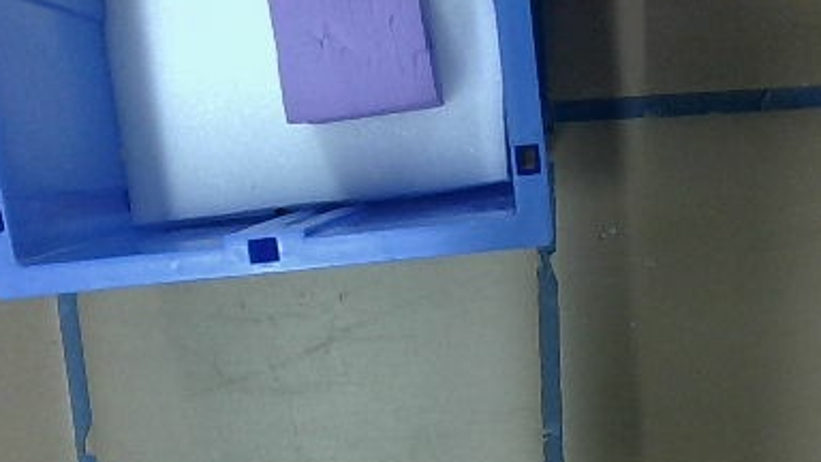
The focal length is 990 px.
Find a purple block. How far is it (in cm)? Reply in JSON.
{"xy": [349, 13], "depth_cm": 37.1}
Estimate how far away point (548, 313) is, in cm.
48.6
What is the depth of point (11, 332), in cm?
50.5
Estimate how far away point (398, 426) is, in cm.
50.3
